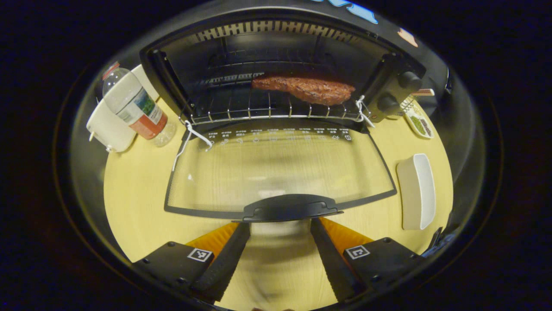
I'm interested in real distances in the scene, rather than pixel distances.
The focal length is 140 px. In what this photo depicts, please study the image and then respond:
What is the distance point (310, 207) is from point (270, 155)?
0.328 feet

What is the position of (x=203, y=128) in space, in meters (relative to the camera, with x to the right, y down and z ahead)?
(-0.108, -0.052, 0.180)

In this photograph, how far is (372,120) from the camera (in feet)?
0.62

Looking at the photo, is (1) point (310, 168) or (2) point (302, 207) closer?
(2) point (302, 207)

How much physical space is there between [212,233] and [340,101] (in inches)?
8.22

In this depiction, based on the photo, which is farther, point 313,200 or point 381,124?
point 381,124

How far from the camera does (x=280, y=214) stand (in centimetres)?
11.3

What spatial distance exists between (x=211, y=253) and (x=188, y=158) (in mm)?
171

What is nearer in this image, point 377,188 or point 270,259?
point 270,259

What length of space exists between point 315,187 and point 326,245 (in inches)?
3.75

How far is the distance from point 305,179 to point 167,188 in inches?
8.31

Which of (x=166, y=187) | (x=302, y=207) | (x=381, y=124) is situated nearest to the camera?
(x=302, y=207)

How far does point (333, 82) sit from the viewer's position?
0.13 metres

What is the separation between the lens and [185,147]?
0.19m

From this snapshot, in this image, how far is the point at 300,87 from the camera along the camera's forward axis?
13.2cm

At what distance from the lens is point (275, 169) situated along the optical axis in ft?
0.59

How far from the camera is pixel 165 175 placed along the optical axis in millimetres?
174

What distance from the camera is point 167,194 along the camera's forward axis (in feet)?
0.53

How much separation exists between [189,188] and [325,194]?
188 mm

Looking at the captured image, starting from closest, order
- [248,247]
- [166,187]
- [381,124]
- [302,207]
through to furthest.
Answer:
1. [302,207]
2. [248,247]
3. [166,187]
4. [381,124]

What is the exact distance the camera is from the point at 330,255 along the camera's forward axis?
0.225ft

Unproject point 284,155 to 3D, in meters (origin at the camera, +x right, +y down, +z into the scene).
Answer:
(0.012, -0.006, 0.189)

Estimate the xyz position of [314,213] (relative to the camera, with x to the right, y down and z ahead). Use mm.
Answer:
(35, 55, 112)
